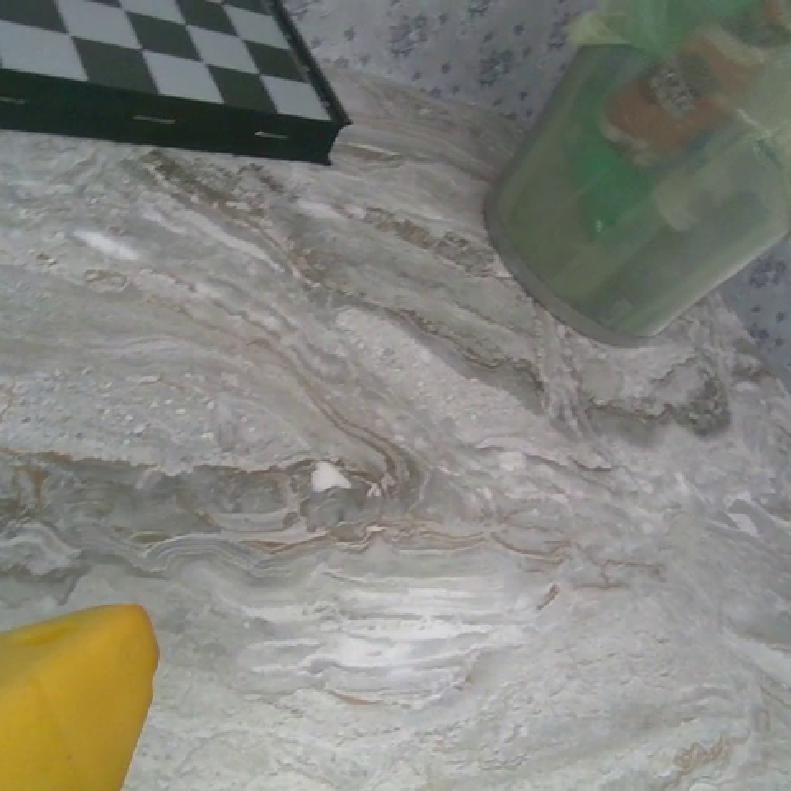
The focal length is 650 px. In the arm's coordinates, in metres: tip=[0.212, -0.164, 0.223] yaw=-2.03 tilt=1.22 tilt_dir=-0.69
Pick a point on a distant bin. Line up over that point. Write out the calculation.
Distant bin: pixel (673, 182)
Where the gripper would land: below the image
Offset right in the image ≈ 0.199 m
Offset up in the image ≈ 0.372 m
Image right, in the arm's axes = (cos(yaw), sin(yaw)) = (cos(-2.03), sin(-2.03)) = (-0.443, -0.896)
Image up, in the arm's axes = (-sin(yaw), cos(yaw)) = (0.896, -0.443)
Move = offset right × image right + offset up × image up = 0.199 × (-0.443, -0.896) + 0.372 × (0.896, -0.443) = (0.245, -0.343) m
Target = tip + move = (0.212, -0.164) + (0.245, -0.343) = (0.457, -0.507) m
Distance to move = √(0.245² + (-0.343)²) = 0.422 m
Lined up already (within 0.02 m)? 0.422 ≥ 0.02, so no
